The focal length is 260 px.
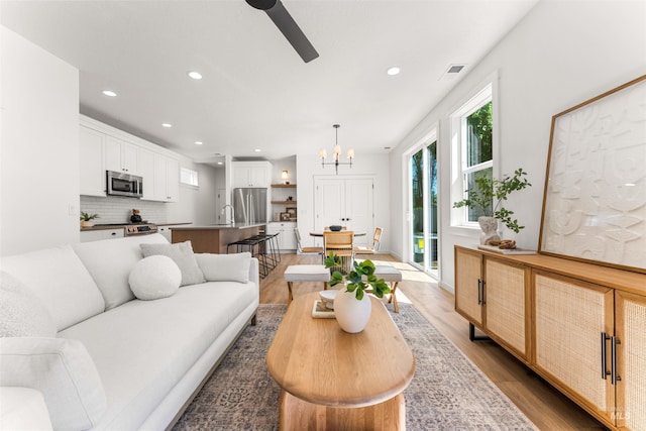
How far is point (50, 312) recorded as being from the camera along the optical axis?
127 centimetres

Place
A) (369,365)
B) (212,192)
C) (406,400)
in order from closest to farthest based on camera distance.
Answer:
1. (369,365)
2. (406,400)
3. (212,192)

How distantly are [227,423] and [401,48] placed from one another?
3.13 meters

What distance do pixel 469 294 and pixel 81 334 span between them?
100.0 inches

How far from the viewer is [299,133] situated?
5.11 metres

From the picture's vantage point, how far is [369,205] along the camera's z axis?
7.00 meters

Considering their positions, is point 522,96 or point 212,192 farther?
point 212,192

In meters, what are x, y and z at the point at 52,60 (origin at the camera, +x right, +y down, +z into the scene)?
(-2.72, -1.56, 2.60)

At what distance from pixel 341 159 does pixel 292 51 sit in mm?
4530

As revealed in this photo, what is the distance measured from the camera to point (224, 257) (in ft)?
7.68

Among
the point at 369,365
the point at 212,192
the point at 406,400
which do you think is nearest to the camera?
the point at 369,365

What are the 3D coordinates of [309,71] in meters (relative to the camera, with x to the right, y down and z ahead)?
(-0.15, -1.58, 2.83)

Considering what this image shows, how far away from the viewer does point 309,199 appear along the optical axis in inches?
276

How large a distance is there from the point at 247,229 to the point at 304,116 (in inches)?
105

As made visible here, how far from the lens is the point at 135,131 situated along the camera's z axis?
4.99 m

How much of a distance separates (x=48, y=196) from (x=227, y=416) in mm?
2853

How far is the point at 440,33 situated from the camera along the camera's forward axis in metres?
2.26

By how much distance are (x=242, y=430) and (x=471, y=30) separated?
328cm

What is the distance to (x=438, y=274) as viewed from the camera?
3.80 metres

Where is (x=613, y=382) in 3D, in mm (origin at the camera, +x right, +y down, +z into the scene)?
(1196, 686, 1062)

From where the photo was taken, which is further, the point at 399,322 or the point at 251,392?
the point at 399,322

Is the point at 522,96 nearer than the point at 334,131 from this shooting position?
Yes

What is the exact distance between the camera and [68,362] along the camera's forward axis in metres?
0.74
